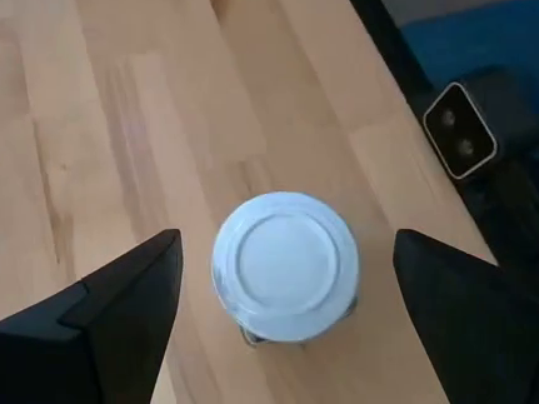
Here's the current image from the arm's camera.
lens-to-white-lidded jar distance:
116 mm
